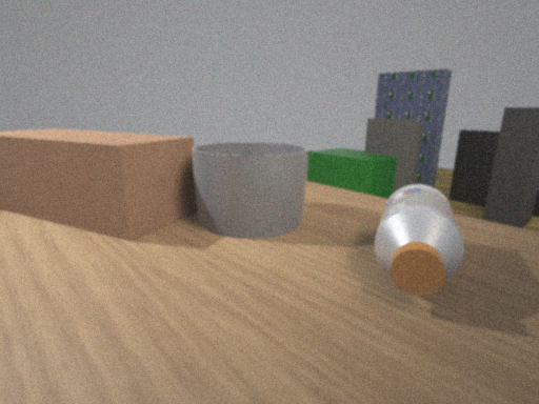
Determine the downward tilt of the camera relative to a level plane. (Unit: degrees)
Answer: 16
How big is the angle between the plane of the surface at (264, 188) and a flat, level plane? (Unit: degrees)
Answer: 88
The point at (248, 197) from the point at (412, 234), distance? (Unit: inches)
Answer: 5.8
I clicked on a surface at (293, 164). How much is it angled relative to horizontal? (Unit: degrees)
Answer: 89
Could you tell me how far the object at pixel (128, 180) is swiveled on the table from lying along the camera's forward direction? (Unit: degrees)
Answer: 64
